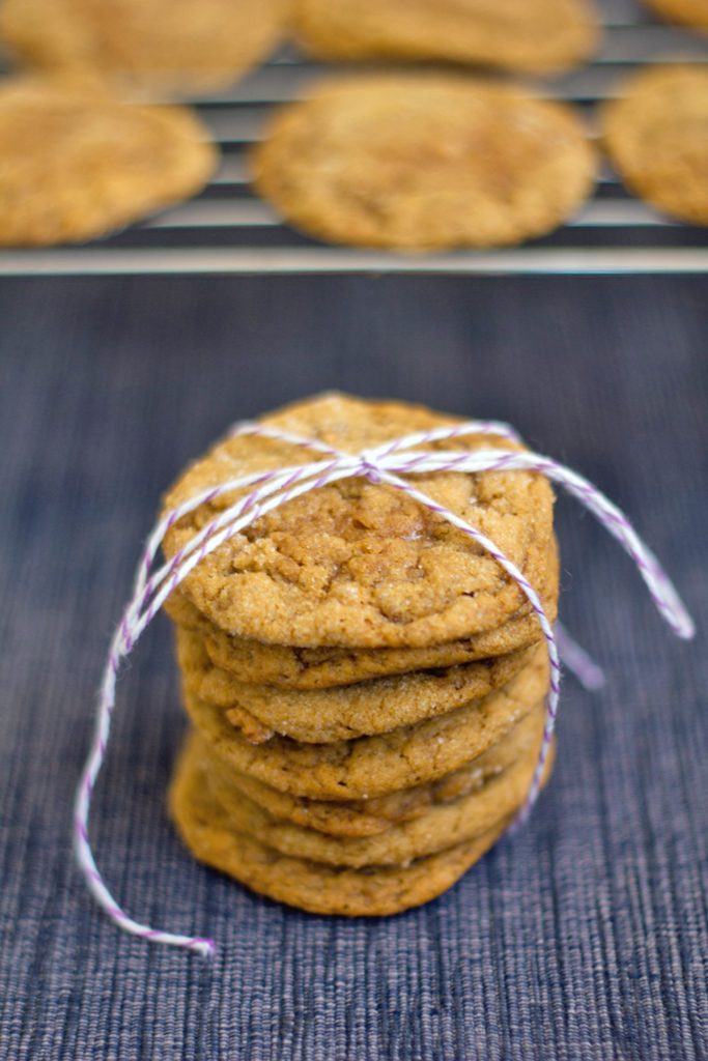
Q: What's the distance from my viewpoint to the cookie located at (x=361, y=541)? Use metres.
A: about 0.33m
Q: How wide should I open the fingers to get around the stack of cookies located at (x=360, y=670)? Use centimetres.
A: about 7cm
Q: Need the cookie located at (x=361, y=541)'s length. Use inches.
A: about 3in
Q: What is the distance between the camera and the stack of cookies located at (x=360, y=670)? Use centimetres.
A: about 32cm
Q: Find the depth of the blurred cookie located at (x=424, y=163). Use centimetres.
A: about 45cm
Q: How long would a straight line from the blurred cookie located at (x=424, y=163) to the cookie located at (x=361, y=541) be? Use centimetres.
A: about 15cm
